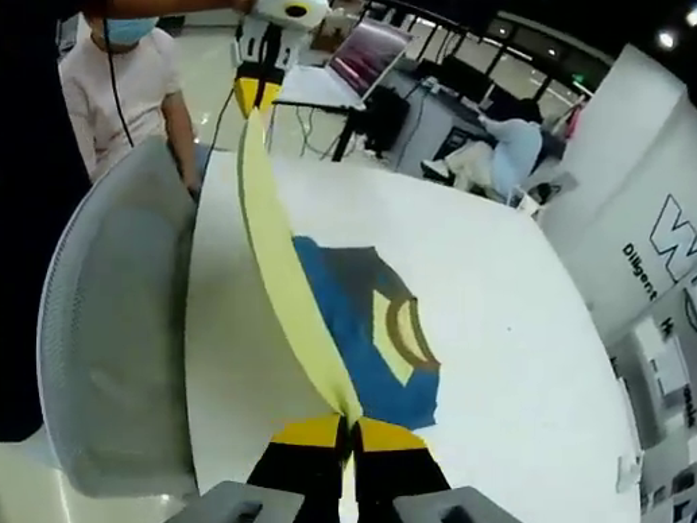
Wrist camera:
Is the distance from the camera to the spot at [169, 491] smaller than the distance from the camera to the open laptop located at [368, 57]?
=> Yes.
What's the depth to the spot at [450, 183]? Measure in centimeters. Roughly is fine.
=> I'd say 228 cm.
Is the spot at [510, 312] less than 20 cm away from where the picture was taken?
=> No.
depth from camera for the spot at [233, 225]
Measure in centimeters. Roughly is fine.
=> It's about 44 cm away.
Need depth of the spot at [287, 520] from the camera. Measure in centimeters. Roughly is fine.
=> The spot at [287, 520] sits about 4 cm away.
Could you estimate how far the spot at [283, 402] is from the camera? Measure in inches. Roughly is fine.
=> 12 in, roughly.
